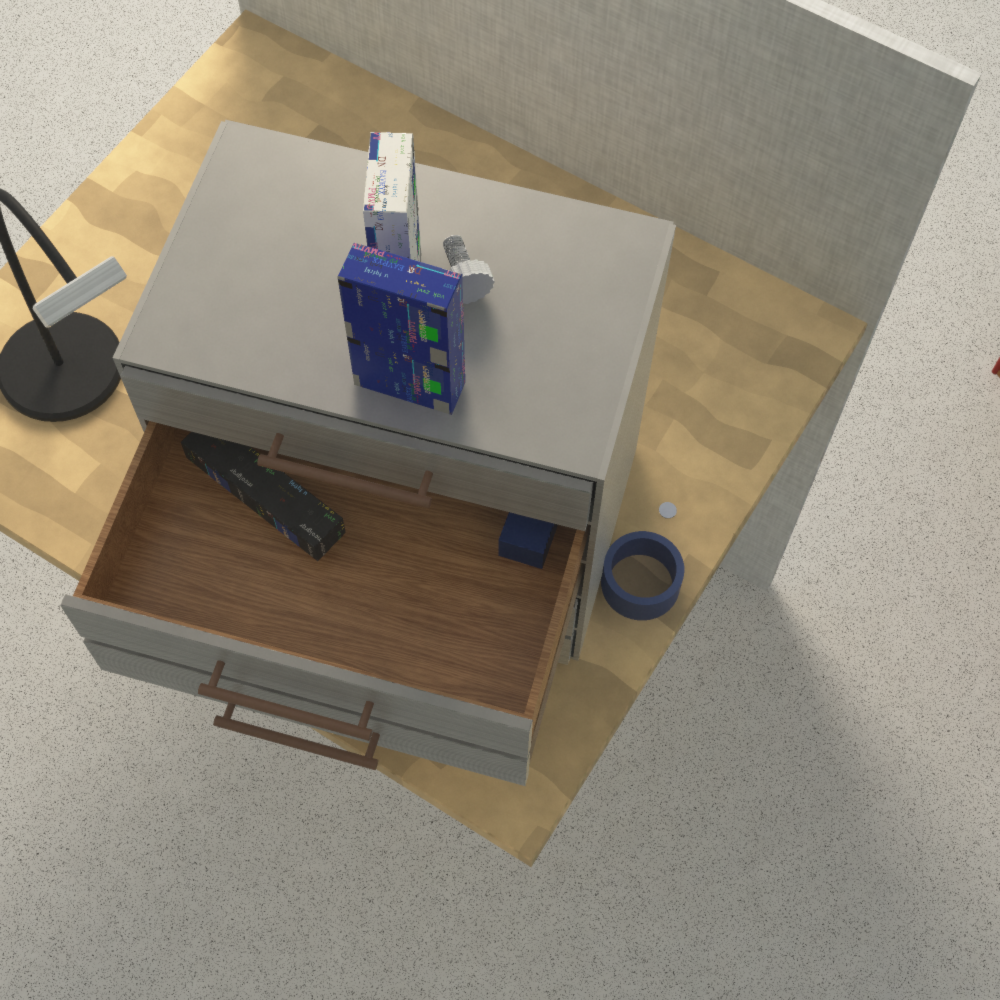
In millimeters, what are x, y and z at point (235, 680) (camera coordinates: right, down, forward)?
(-257, 175, 1493)

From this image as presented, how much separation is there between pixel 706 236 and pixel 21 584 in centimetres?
145.2

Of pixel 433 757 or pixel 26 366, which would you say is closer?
pixel 433 757

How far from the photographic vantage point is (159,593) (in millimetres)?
1520

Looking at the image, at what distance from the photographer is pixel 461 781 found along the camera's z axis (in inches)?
67.96

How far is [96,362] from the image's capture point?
1.95 meters

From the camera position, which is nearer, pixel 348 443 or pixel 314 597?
pixel 348 443

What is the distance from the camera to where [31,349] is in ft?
6.42

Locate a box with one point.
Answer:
(404,327)

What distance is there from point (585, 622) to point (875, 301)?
0.59m

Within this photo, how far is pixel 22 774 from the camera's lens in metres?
2.63

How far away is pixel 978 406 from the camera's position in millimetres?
2961

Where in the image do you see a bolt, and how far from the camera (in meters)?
[470, 270], 1.420 meters

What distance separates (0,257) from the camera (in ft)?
10.19

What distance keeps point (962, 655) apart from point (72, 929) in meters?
1.60

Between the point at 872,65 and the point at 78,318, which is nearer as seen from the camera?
the point at 872,65

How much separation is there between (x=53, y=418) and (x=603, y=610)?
2.379 ft

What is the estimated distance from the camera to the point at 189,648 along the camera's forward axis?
1.44 m

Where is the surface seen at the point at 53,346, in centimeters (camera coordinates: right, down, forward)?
(-55.4, -19.1, 190.6)
